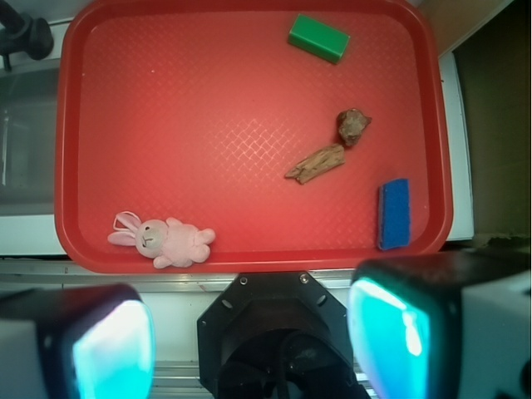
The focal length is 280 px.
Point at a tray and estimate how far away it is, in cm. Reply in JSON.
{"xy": [249, 116], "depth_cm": 29.1}
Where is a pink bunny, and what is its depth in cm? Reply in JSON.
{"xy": [162, 239], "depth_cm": 25.2}
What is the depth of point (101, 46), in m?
0.295
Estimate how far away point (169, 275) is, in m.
0.276
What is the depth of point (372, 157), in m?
0.288
